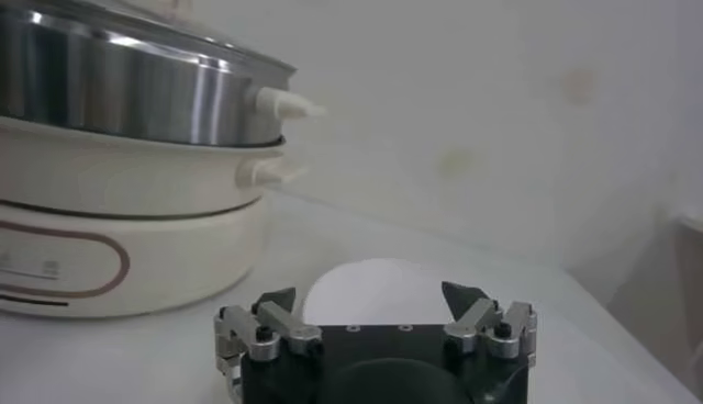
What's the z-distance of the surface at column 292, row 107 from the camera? Roughly 11.7 in
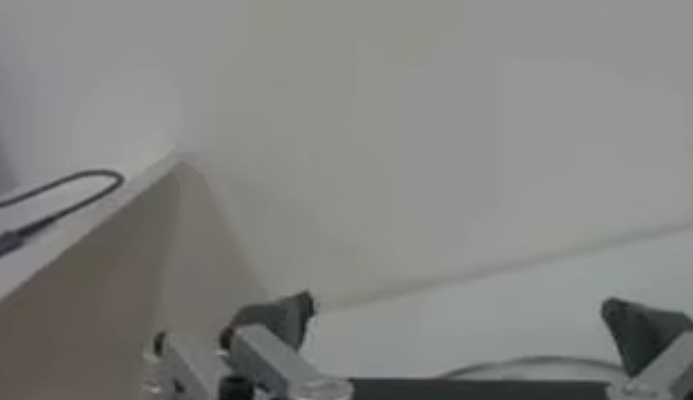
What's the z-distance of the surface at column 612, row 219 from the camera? Roughly 27.9 in
